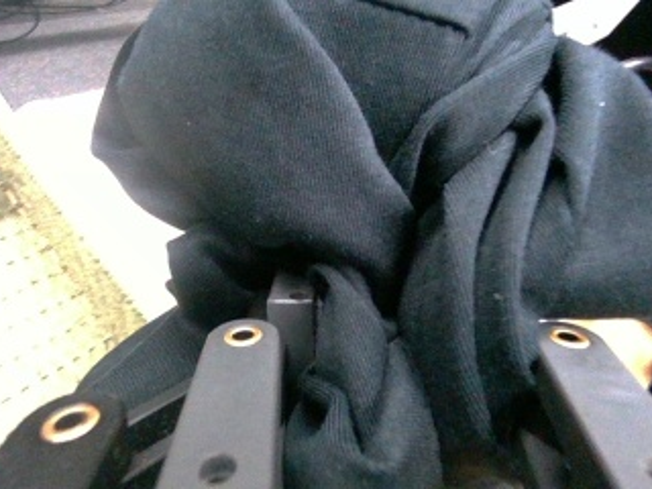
the spot at pixel (x=498, y=19) distance to camera: 3 in
the cloth at pixel (x=414, y=192) depth (from camera): 3 in
viewer distance to the spot at pixel (x=269, y=39): 3 in
closest between the spot at pixel (x=542, y=166) and the spot at pixel (x=11, y=208): the spot at pixel (x=542, y=166)
depth reading for the spot at pixel (x=453, y=463): 3 in
depth of the spot at pixel (x=184, y=47): 3 in
measured distance the cloth at pixel (x=414, y=192) to the spot at pixel (x=249, y=382): 2 in
